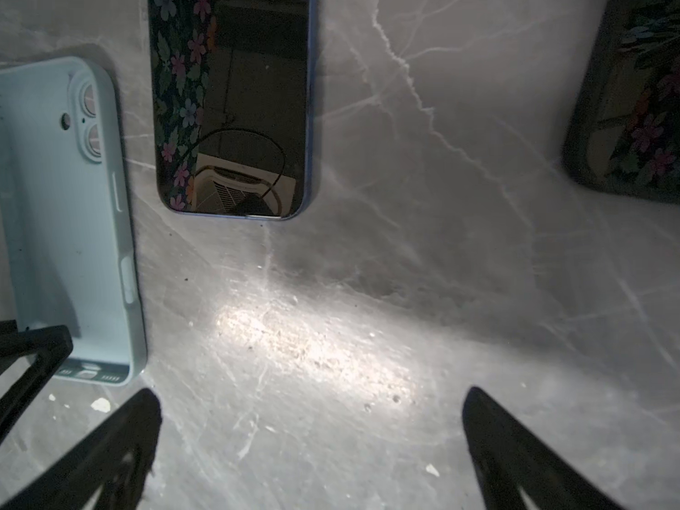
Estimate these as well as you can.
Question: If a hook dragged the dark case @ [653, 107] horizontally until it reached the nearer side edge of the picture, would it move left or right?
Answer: Right.

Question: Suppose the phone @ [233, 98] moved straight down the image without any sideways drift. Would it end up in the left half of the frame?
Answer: Yes.

